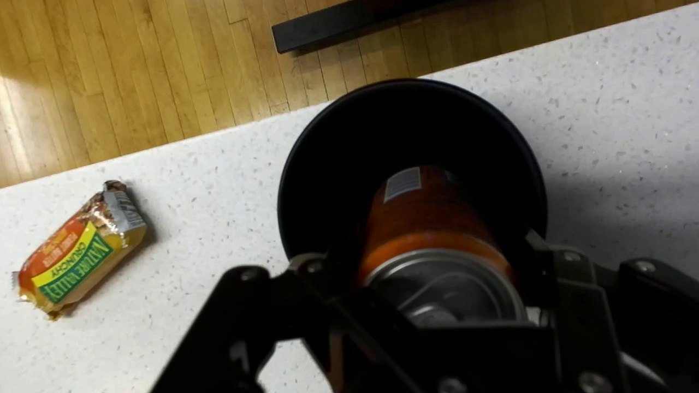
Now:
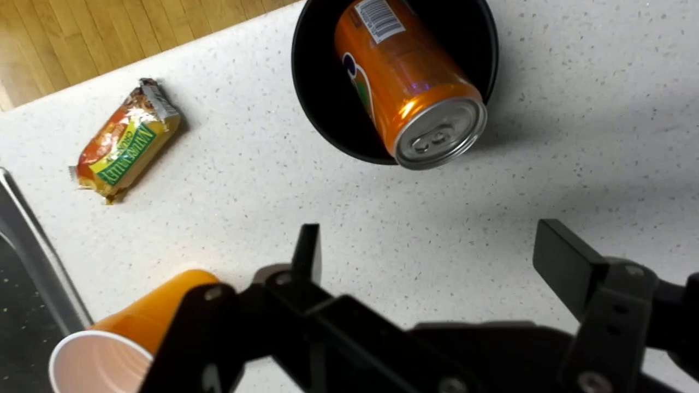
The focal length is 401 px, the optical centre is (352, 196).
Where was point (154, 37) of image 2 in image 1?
[173, 101]
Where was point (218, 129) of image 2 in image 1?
[190, 244]
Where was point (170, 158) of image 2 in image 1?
[131, 271]
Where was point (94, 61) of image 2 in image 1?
[111, 120]
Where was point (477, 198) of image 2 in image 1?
hidden
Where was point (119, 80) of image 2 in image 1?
[85, 178]
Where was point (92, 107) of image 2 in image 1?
[52, 204]
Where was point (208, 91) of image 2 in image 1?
[183, 200]
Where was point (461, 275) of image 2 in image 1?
out of view
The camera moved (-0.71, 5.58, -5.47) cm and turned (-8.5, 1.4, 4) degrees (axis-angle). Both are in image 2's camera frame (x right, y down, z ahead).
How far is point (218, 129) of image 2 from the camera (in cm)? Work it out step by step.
Same point in image 1: (190, 244)
Lens distortion: small
Corrected for the turn = (190, 244) rotated by (8.5, -1.4, -4) degrees = (182, 196)
Disparity in y = 196 - 129 = 67 px
Pixels from centre = 196 - 196 = 0 px
Depth = (focal length * move down - pixels from centre * move ahead) / disparity = (401 * 5.58 - 0 * (-5.47)) / 67 = (2237.58 - 0) / 67 = 2237.58 / 67 = 33.4 cm
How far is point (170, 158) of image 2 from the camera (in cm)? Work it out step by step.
Same point in image 1: (131, 271)
Lens distortion: small
Corrected for the turn = (131, 271) rotated by (8.5, -1.4, -4) degrees = (126, 227)
Disparity in y = 227 - 158 = 69 px
Pixels from centre = 227 - 196 = 31 px
Depth = (focal length * move down - pixels from centre * move ahead) / disparity = (401 * 5.58 - 31 * (-5.47)) / 69 = (2237.58 - (-169.57)) / 69 = 2407.15 / 69 = 34.9 cm
